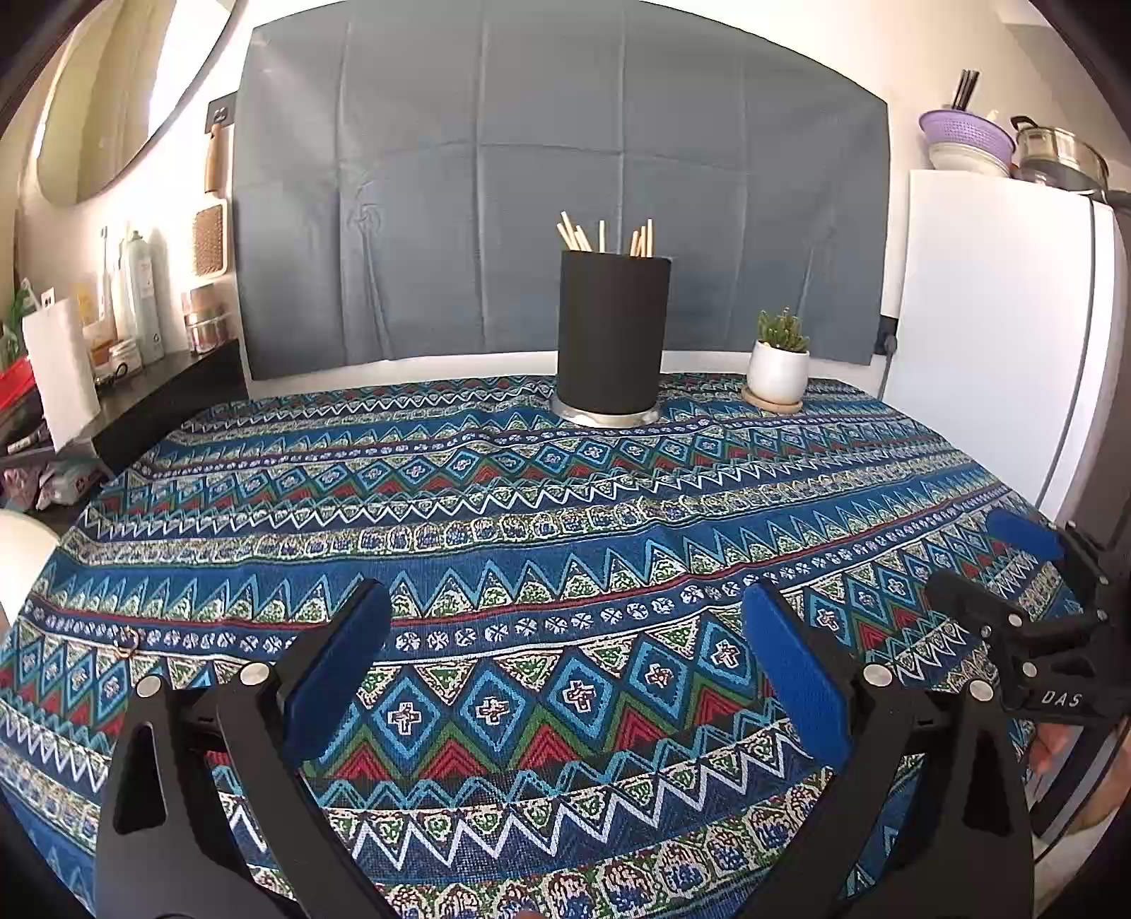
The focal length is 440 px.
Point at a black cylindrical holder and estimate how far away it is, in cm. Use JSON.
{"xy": [612, 333], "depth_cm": 38.3}
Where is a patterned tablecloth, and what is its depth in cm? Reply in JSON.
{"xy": [538, 510], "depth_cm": 29.0}
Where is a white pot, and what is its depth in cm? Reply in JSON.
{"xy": [778, 368], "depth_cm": 46.6}
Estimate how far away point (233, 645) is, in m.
0.161
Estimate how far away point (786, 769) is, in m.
0.127
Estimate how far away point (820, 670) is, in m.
0.067
